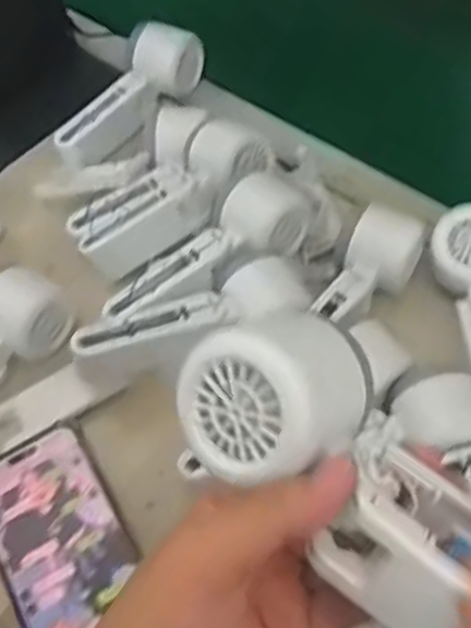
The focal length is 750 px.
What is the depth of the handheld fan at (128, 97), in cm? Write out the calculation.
Endpoints: (184, 29), (77, 168)
Real size ≈ 15.8 cm
Size in pixels = √((184 - 77)² + (168 - 29)²) = 175 px
Depth = focal length × real size / size in pixels = 750 × 15.8 / 175 = 67.7 cm
